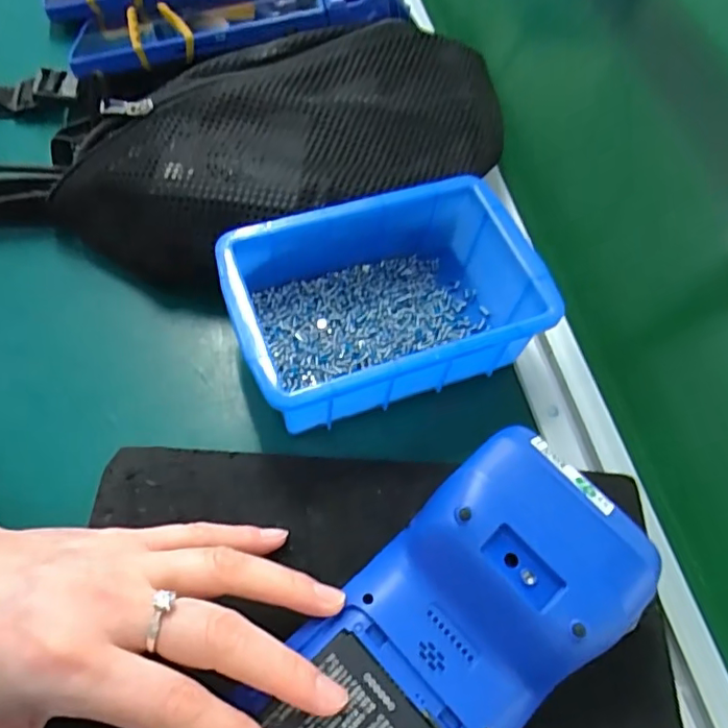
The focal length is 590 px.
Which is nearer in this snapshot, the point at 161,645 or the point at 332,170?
the point at 161,645

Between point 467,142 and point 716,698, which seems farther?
point 467,142

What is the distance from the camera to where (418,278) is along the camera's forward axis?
336mm

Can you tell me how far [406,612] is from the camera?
0.745ft

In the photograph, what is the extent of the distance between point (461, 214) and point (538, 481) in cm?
16.3

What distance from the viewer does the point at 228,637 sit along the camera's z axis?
0.648 ft

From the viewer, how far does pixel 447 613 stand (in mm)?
226

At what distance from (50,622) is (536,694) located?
0.173m

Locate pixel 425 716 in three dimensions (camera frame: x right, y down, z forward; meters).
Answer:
(0.022, 0.127, 0.213)

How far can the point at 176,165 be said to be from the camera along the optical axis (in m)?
0.300

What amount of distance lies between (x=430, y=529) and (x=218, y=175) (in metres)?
0.202

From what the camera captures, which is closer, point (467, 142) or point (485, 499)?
point (485, 499)

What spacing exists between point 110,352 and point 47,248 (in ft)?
0.278

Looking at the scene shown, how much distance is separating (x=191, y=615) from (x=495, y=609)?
0.108m

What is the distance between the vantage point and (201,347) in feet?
1.029

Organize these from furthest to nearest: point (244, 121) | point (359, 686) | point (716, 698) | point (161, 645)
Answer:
point (244, 121)
point (716, 698)
point (359, 686)
point (161, 645)

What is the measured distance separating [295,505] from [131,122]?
21.9cm

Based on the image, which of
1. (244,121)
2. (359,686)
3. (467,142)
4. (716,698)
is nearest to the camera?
(359,686)

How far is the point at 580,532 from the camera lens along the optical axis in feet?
0.719

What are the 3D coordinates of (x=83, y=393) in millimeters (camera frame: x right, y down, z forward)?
(-138, 15, 289)

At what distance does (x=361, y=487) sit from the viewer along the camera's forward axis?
0.273 meters

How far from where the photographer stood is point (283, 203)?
29.7 centimetres

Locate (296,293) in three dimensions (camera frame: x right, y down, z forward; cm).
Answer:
(-3.7, -3.8, 32.0)
